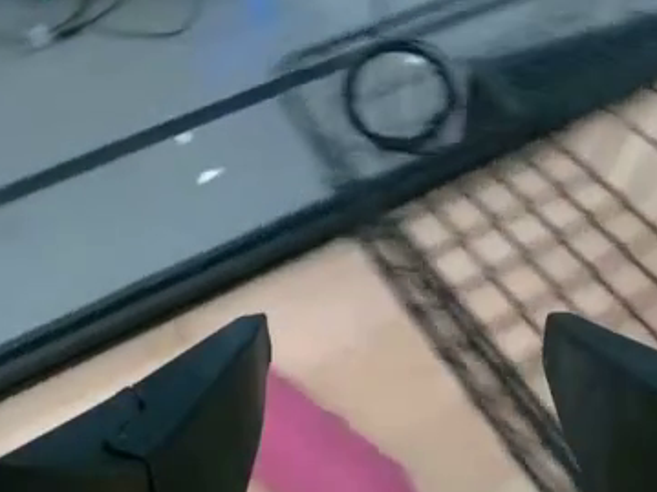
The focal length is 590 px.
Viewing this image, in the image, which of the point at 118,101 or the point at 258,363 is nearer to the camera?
the point at 258,363

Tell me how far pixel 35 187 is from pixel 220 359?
146.3 centimetres

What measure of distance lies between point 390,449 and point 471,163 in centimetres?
17.5

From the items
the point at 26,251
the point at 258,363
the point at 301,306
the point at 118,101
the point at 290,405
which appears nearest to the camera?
the point at 258,363

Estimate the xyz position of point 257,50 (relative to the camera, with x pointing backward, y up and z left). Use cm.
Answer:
(-166.0, 55.1, 19.9)

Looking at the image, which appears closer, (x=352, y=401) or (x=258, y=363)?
(x=258, y=363)

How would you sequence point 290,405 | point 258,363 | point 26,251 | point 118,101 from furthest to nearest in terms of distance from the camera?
point 118,101 > point 26,251 > point 290,405 > point 258,363

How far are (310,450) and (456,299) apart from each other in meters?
0.119

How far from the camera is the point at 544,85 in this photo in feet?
1.304

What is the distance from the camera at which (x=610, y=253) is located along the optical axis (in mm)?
325

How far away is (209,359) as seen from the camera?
84 millimetres

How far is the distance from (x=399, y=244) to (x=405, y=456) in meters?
0.119

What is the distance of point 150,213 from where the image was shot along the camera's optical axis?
1.295 metres

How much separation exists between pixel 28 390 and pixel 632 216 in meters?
0.345

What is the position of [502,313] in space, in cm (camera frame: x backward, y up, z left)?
(-31.0, -3.6, -9.2)

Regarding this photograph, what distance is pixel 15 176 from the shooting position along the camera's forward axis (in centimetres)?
143.6

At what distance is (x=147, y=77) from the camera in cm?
162.2

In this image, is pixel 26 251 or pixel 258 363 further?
pixel 26 251

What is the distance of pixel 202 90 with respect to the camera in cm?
157.2

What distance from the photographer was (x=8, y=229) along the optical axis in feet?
4.298

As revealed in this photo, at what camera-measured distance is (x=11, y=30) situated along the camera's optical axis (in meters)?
1.802

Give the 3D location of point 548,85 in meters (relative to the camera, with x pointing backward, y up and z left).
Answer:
(-0.397, 0.111, -0.151)
